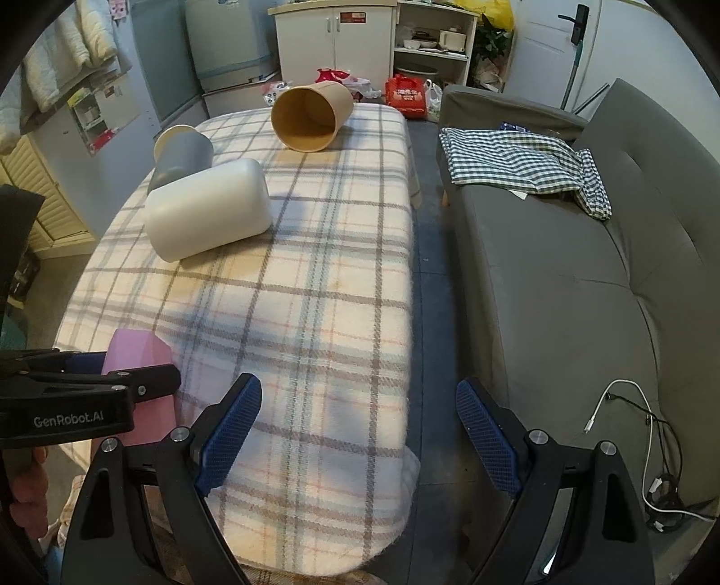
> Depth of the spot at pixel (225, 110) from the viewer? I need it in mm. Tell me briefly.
The spot at pixel (225, 110) is at a depth of 1406 mm.
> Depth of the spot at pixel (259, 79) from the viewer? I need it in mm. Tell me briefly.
The spot at pixel (259, 79) is at a depth of 1251 mm.
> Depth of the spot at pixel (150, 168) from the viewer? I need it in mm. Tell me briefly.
The spot at pixel (150, 168) is at a depth of 1046 mm.
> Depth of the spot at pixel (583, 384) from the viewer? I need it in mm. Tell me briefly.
The spot at pixel (583, 384) is at a depth of 353 mm.
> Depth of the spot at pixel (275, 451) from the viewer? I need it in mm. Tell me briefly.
The spot at pixel (275, 451) is at a depth of 149 mm.
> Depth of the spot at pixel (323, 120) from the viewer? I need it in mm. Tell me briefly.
The spot at pixel (323, 120) is at a depth of 334 mm.
